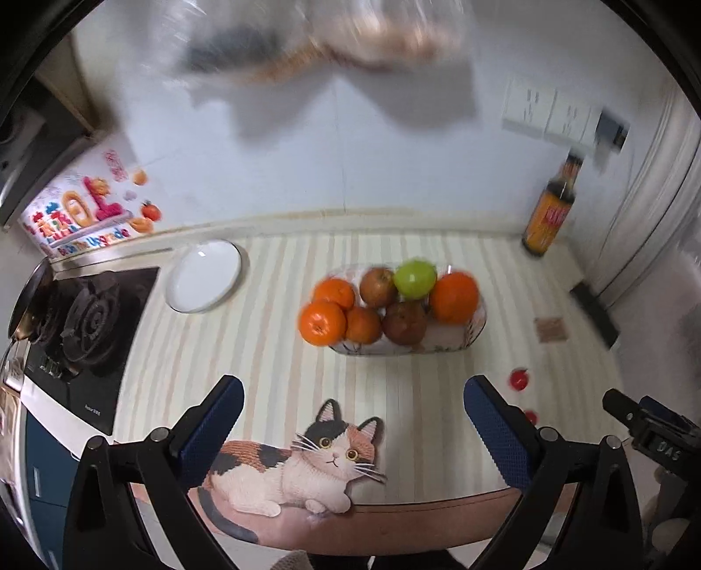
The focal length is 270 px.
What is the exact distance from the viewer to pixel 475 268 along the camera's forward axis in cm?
46.9

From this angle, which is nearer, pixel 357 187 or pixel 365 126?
pixel 365 126

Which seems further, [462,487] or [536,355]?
[536,355]

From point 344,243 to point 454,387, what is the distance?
33.0 centimetres

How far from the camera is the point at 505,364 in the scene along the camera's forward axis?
366 mm

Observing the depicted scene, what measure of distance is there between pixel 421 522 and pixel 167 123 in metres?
0.716

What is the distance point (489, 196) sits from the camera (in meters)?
0.447

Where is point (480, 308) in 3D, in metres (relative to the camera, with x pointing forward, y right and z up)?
(0.394, 0.203, -0.017)

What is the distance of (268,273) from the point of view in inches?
19.08

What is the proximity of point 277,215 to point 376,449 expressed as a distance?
450 millimetres

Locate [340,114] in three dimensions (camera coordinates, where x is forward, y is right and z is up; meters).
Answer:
(0.332, -0.019, 0.273)

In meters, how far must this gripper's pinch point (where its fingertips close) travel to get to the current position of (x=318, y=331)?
0.211

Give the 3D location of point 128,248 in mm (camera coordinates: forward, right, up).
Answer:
(533, -609, 134)

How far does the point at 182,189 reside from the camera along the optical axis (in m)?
0.428

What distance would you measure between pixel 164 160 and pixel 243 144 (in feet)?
0.560

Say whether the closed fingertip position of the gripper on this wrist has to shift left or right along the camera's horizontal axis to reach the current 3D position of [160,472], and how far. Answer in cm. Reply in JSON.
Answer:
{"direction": "left", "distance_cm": 5.0}

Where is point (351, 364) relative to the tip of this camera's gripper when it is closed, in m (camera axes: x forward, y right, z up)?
(0.253, -0.002, -0.062)

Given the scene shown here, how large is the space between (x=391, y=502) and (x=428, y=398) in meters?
0.156

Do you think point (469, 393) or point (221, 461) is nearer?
point (469, 393)

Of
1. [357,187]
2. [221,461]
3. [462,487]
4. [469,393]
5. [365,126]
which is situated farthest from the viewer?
[357,187]

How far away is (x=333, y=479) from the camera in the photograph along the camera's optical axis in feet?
0.966

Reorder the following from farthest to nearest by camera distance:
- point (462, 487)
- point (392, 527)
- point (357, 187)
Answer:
point (357, 187), point (462, 487), point (392, 527)

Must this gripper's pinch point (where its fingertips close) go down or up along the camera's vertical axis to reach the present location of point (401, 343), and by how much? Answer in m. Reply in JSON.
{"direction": "down", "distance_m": 0.027}

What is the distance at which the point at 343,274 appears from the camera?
44.7 centimetres

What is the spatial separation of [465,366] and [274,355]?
0.958 ft

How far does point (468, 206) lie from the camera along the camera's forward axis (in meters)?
0.476

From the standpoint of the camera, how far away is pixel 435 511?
0.848 feet
